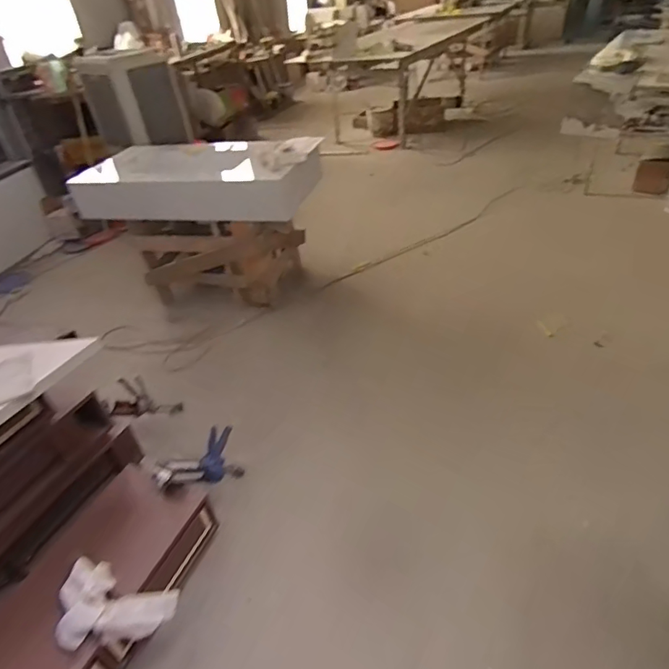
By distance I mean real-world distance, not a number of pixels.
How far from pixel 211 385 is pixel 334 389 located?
1.830 ft

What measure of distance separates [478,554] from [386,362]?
36.53 inches

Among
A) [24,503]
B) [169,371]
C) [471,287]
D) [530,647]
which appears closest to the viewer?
[530,647]

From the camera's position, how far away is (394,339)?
2.237m

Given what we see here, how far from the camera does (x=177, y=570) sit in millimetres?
1409

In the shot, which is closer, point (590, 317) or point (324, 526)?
point (324, 526)

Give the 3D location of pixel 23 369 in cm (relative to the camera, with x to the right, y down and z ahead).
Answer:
(-84.4, 9.5, 130.7)

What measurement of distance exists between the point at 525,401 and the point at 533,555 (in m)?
0.766

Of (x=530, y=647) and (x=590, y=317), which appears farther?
(x=590, y=317)

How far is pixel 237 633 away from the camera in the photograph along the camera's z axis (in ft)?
4.426

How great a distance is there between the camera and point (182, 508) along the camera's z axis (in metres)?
1.438

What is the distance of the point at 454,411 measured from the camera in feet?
6.438

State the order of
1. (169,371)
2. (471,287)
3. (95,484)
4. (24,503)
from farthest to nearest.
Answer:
(471,287) → (169,371) → (95,484) → (24,503)

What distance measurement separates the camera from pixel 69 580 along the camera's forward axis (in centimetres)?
123.1

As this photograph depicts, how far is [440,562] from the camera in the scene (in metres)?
1.431

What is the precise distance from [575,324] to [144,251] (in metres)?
2.175

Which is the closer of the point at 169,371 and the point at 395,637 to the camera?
the point at 395,637

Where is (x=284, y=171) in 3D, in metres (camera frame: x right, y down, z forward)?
(-0.216, -0.699, 2.070)

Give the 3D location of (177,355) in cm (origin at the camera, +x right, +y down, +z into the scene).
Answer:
(-75.2, 9.9, 231.3)

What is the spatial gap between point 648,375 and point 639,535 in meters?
0.869

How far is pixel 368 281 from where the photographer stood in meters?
2.540

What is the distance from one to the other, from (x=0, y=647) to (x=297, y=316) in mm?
1721

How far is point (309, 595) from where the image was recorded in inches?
55.62
